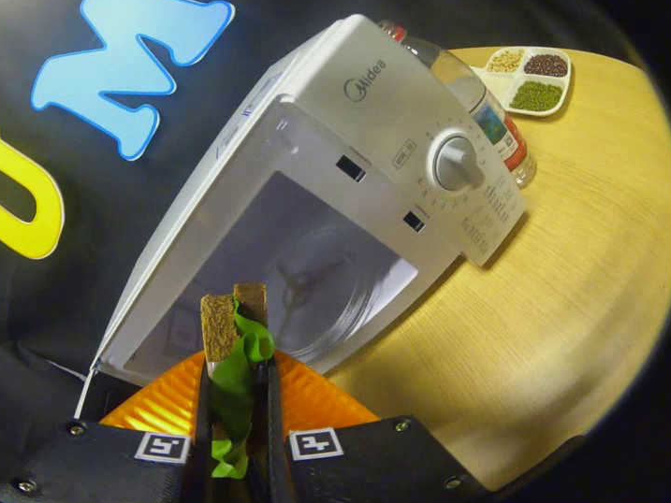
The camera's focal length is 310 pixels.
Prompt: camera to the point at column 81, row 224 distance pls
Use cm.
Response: 46 cm.

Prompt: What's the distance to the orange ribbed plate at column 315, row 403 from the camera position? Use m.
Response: 0.09 m.

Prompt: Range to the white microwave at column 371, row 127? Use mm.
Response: 153 mm.

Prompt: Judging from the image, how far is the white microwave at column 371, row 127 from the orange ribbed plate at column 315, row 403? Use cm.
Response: 15 cm.

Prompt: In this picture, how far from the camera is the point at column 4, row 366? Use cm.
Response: 44 cm.

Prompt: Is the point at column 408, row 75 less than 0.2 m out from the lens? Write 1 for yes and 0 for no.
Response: 1

